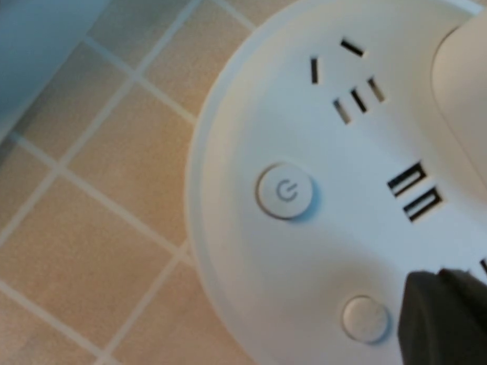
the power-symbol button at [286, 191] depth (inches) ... 5
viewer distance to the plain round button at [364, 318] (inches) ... 5
